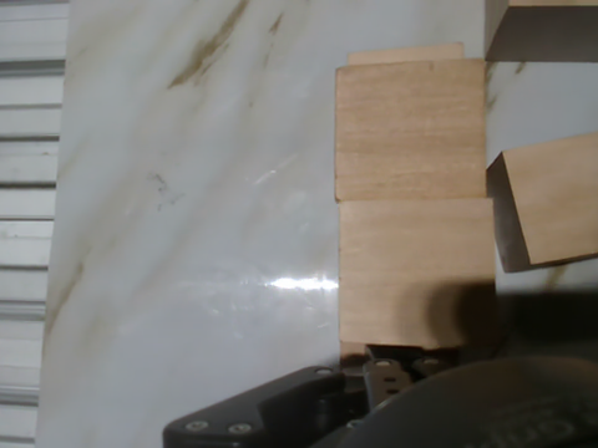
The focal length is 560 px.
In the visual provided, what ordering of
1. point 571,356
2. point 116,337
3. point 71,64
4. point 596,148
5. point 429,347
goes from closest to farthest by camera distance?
point 429,347
point 596,148
point 571,356
point 116,337
point 71,64

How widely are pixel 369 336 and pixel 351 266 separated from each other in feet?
0.077

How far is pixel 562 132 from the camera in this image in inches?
11.05

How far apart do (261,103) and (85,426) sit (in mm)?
192

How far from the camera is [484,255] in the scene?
18.3 cm

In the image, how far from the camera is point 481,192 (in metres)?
0.186

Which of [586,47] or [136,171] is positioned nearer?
[586,47]

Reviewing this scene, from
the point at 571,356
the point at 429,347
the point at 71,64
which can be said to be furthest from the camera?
the point at 71,64

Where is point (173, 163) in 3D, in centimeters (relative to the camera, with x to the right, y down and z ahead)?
(-6.8, -3.3, 30.4)

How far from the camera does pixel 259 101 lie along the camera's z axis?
11.92 inches

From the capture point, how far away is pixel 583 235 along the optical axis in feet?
0.742

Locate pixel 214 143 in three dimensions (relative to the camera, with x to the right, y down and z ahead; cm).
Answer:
(-4.5, -4.3, 30.3)

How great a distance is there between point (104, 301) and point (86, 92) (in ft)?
0.386

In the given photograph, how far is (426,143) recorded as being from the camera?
190 mm

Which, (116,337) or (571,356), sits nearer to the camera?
(571,356)

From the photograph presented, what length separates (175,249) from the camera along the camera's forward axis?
298mm

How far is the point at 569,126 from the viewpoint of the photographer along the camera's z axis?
28.1 cm

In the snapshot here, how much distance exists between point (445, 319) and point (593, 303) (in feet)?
0.411

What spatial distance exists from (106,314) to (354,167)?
17.4cm

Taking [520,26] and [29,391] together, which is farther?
[29,391]

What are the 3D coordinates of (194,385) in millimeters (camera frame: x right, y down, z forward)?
(-53, 82, 287)

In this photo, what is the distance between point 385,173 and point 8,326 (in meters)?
0.231

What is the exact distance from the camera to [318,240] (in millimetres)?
289
